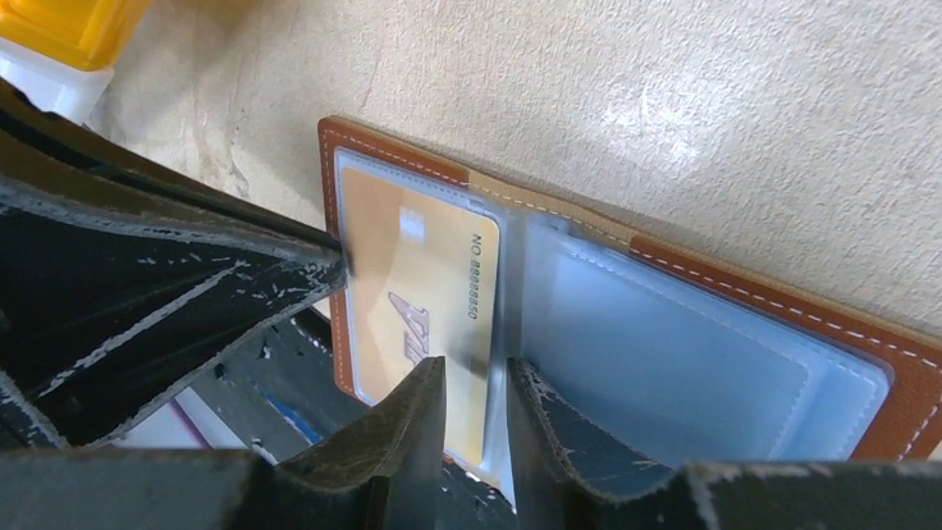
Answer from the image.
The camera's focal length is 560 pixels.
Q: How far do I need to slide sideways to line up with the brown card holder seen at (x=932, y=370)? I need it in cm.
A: That's 7.3 centimeters right.
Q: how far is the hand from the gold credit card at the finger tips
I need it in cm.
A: Approximately 3.8 centimeters.
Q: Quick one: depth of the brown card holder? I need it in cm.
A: Roughly 8.6 centimeters from the viewpoint.
